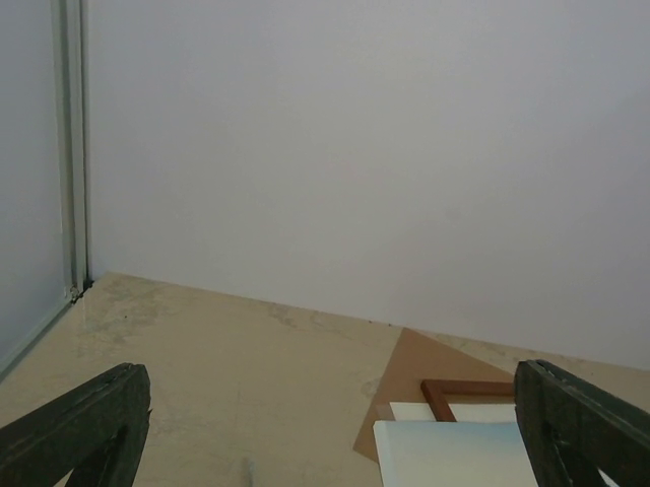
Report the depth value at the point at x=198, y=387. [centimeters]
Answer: Approx. 51.7 cm.
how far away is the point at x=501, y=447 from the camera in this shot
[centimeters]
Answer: Approx. 54.7 cm.
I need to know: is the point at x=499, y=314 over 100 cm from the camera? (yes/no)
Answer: No.
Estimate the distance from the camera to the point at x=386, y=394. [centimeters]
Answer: Approx. 58.6 cm.
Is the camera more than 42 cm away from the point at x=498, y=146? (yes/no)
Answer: Yes.
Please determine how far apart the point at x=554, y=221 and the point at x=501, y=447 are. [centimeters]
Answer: Approx. 36.8 cm.
